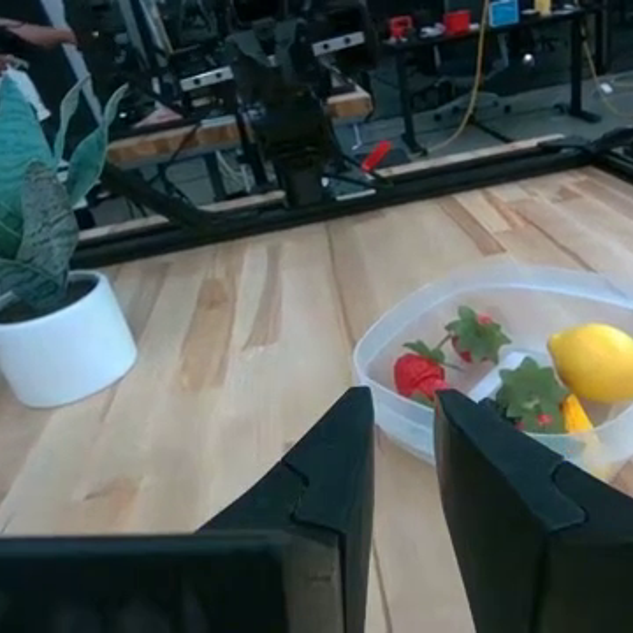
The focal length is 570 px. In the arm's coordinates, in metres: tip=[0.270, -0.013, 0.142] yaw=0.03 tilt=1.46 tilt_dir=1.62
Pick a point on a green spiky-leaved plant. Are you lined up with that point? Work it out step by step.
Green spiky-leaved plant: pixel (0, 220)
Spot straight below the gripper: below the picture
Offset right in the picture ≈ -0.277 m
Offset up in the picture ≈ 0.306 m
Picture right, in the arm's axes = (cos(yaw), sin(yaw)) = (cos(0.03), sin(0.03)) = (1.000, 0.030)
Picture up, in the arm's axes = (-sin(yaw), cos(yaw)) = (-0.030, 1.000)
Move = offset right × picture right + offset up × picture up = -0.277 × (1.000, 0.030) + 0.306 × (-0.030, 1.000) = (-0.286, 0.298) m
Target = tip + move = (0.270, -0.013) + (-0.286, 0.298) = (-0.016, 0.285) m
Distance to move = √((-0.286)² + 0.298²) = 0.413 m
Lined up (within 0.02 m)? 0.413 ≥ 0.02, so no
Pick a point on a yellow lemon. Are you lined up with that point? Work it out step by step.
Yellow lemon: pixel (605, 371)
Spot straight below the gripper: below the picture
Offset right in the picture ≈ 0.101 m
Offset up in the picture ≈ 0.171 m
Picture right, in the arm's axes = (cos(yaw), sin(yaw)) = (cos(0.03), sin(0.03)) = (1.000, 0.030)
Picture up, in the arm's axes = (-sin(yaw), cos(yaw)) = (-0.030, 1.000)
Move = offset right × picture right + offset up × picture up = 0.101 × (1.000, 0.030) + 0.171 × (-0.030, 1.000) = (0.096, 0.174) m
Target = tip + move = (0.270, -0.013) + (0.096, 0.174) = (0.366, 0.161) m
Distance to move = √(0.096² + 0.174²) = 0.199 m
Lined up (within 0.02 m)? 0.199 ≥ 0.02, so no
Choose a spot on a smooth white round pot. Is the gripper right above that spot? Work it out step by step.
Smooth white round pot: pixel (62, 352)
Spot straight below the gripper: below the picture
Offset right in the picture ≈ -0.257 m
Offset up in the picture ≈ 0.277 m
Picture right, in the arm's axes = (cos(yaw), sin(yaw)) = (cos(0.03), sin(0.03)) = (1.000, 0.030)
Picture up, in the arm's axes = (-sin(yaw), cos(yaw)) = (-0.030, 1.000)
Move = offset right × picture right + offset up × picture up = -0.257 × (1.000, 0.030) + 0.277 × (-0.030, 1.000) = (-0.265, 0.269) m
Target = tip + move = (0.270, -0.013) + (-0.265, 0.269) = (0.005, 0.256) m
Distance to move = √((-0.265)² + 0.269²) = 0.378 m
Lined up (within 0.02 m)? 0.378 ≥ 0.02, so no
